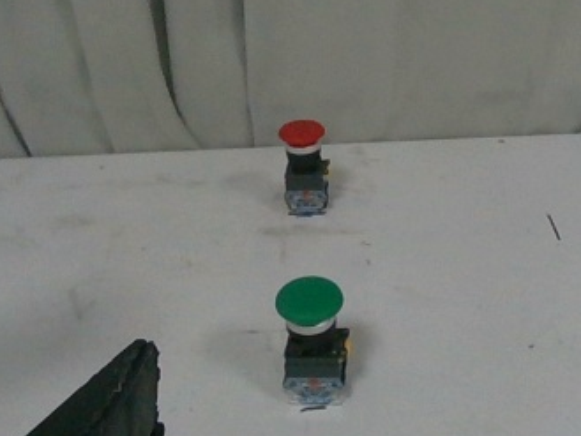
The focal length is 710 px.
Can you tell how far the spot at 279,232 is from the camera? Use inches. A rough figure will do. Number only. 23
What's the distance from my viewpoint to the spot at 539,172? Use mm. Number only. 636
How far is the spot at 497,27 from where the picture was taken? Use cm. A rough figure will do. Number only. 61
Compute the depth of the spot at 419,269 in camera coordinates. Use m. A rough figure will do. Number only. 0.53
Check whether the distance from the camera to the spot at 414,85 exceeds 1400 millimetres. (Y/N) N
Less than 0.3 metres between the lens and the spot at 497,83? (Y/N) N
